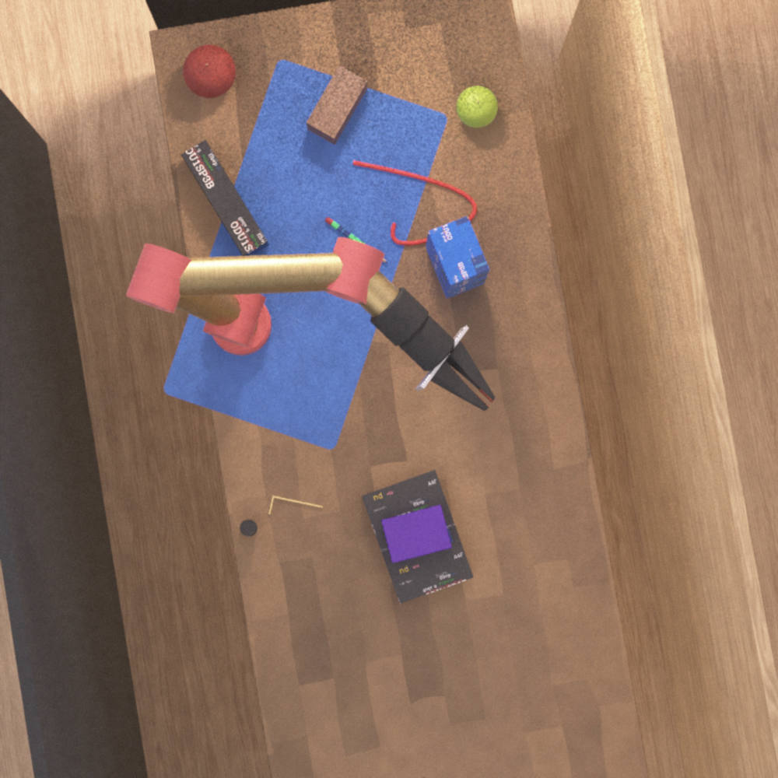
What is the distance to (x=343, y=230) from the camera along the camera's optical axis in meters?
3.32

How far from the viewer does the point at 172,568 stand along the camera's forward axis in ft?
13.28

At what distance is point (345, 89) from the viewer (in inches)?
129.65

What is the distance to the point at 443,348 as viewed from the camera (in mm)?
3090

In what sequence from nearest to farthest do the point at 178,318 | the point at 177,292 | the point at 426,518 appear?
the point at 177,292 → the point at 426,518 → the point at 178,318

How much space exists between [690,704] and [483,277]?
3.313ft

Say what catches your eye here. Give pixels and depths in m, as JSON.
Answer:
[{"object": "book", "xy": [426, 566], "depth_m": 3.268}]

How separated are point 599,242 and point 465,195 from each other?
0.69 meters

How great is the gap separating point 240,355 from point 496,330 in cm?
40.8

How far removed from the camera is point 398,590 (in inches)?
128.54

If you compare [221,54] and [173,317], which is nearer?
[221,54]

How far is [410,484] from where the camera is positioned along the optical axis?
10.751 ft

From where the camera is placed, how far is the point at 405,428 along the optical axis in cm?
331.0

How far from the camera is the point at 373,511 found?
10.740ft

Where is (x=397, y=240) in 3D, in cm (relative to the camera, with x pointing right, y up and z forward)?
(1.4, 23.7, 332.6)

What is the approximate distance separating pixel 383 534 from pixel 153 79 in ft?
4.18

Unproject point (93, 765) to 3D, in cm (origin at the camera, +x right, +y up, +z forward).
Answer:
(-47.7, -60.7, 337.4)
